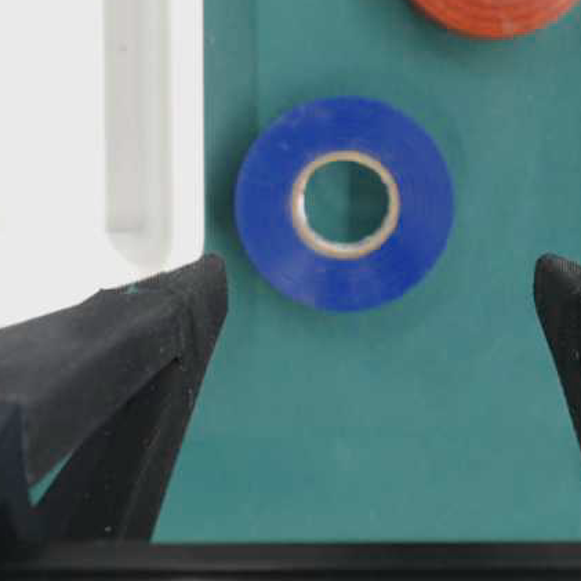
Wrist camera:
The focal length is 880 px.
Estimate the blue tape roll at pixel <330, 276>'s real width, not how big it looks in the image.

To fit around the blue tape roll at pixel <330, 276>, the fingers should spread 7.4cm.

